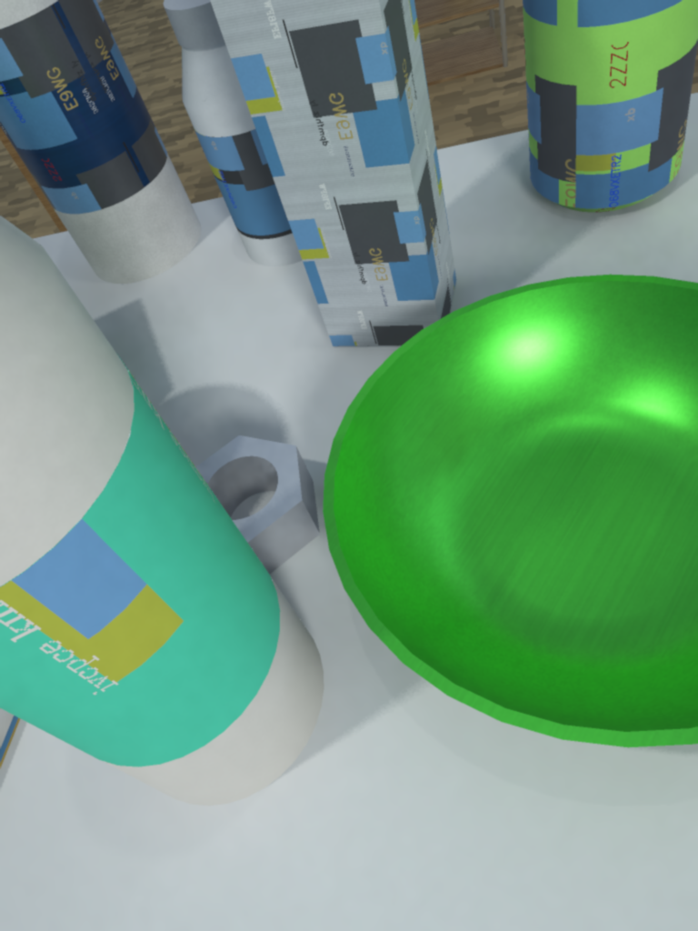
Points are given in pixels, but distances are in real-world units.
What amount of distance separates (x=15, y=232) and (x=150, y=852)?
0.159 metres

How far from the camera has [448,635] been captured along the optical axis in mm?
182

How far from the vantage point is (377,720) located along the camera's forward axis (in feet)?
0.625

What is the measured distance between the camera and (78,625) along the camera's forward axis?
0.365 ft

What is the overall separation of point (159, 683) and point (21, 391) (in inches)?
2.63

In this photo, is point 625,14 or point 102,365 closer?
point 102,365

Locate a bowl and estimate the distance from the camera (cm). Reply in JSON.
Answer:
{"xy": [535, 507], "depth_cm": 21.3}

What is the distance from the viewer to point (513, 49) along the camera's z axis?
1.894 meters

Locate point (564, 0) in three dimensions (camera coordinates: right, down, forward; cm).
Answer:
(7.1, -15.3, 23.3)

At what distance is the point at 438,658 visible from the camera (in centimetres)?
16.9

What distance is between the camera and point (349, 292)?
0.258 m

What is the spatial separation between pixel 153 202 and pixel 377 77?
165 millimetres

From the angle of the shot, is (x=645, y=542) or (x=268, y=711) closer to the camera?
(x=268, y=711)

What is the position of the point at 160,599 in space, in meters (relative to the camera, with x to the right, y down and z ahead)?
(-0.033, 0.023, 0.122)

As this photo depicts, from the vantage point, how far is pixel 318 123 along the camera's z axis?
0.207 meters

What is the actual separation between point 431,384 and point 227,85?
0.142m

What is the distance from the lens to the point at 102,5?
2991mm

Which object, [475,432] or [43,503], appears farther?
[475,432]
